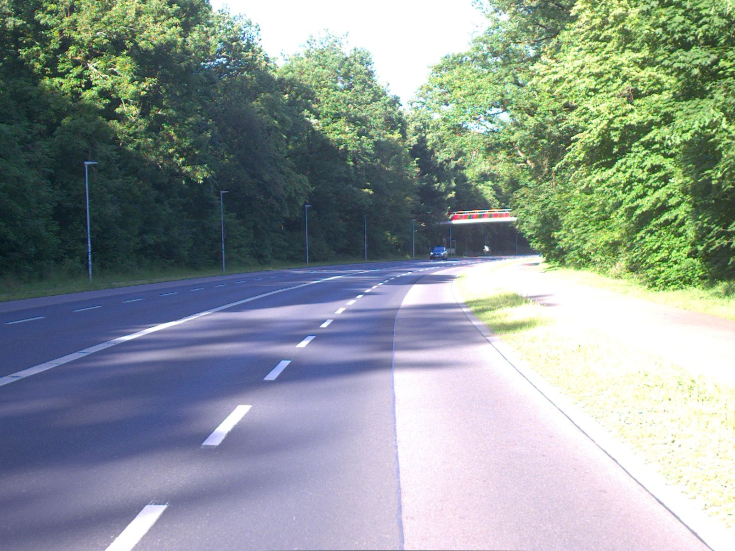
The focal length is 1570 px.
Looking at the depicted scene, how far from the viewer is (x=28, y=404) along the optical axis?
627 inches

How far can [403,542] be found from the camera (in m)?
8.48

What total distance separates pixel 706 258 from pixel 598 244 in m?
27.6

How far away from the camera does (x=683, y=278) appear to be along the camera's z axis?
44.5 m

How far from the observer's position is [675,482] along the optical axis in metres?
10.7

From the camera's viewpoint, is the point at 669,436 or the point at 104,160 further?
the point at 104,160

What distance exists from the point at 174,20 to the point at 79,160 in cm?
826

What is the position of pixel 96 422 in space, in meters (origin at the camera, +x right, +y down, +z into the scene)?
(-2.45, 1.32, 14.23)

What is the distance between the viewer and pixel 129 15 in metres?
72.9

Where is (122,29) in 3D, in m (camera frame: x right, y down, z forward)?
(-11.35, -11.34, 73.15)

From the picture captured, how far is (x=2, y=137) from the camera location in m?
61.2

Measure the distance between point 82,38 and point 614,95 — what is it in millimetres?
36172

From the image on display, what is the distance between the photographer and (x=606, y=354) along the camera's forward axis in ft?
73.5

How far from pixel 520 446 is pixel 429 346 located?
1295 centimetres

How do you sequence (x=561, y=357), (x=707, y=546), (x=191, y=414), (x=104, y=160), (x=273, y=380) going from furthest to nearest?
1. (x=104, y=160)
2. (x=561, y=357)
3. (x=273, y=380)
4. (x=191, y=414)
5. (x=707, y=546)

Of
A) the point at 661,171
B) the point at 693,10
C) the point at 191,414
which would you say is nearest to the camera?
the point at 191,414

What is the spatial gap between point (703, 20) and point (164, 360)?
1349 centimetres

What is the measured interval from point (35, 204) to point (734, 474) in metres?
58.9

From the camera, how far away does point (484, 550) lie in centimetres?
825

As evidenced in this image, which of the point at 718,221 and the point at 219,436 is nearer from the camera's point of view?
the point at 219,436

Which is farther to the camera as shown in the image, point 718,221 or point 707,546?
point 718,221

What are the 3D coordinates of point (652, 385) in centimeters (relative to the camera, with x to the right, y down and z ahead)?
(312, 120, 1717)

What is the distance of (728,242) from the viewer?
1708 inches
